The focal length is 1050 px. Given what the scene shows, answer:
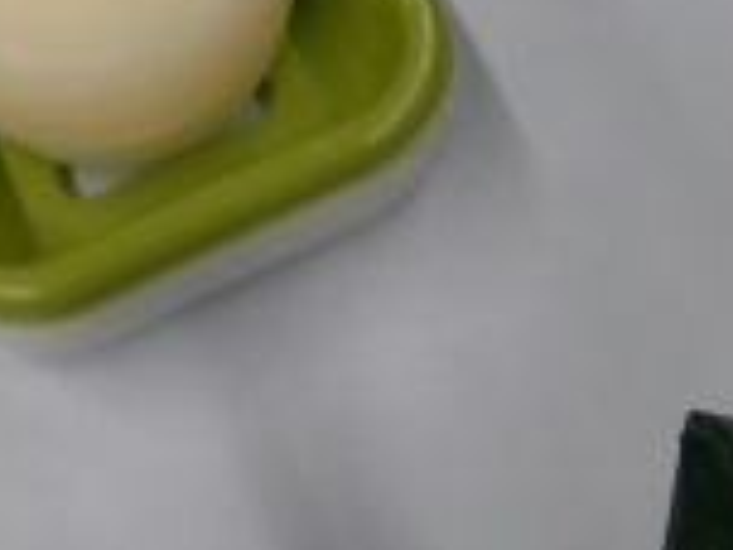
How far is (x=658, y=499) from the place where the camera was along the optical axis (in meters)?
0.188

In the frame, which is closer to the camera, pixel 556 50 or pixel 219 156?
pixel 219 156

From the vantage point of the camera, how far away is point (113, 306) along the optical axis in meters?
0.161

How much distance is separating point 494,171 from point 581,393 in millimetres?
44

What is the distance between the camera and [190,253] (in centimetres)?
15.9

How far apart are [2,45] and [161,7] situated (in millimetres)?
24

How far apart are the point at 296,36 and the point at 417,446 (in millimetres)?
76

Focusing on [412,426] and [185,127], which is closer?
[185,127]

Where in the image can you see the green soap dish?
(2, 248)

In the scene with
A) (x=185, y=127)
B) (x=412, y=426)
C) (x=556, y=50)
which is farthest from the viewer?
(x=556, y=50)

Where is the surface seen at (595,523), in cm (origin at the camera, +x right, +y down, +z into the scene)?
(3.9, 4.3, 18.6)

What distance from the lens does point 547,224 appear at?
0.202 meters

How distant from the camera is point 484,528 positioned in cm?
18.4

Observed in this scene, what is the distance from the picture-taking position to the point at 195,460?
0.604ft

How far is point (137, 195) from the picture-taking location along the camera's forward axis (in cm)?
18.3

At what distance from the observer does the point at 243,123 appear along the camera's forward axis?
18.8 centimetres

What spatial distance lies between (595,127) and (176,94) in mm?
85

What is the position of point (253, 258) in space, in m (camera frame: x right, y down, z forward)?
(-0.019, -0.003, 0.173)
